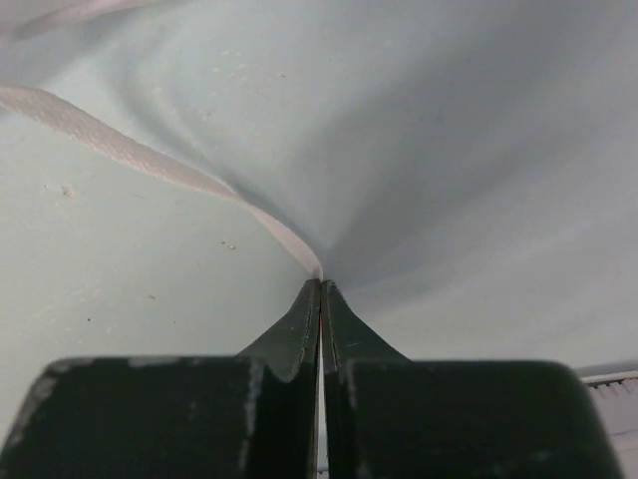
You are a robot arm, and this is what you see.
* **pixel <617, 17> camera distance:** 10.7 cm
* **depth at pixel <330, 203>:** 13.4 cm
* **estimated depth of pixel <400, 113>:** 12.0 cm
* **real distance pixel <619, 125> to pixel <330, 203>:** 9.4 cm
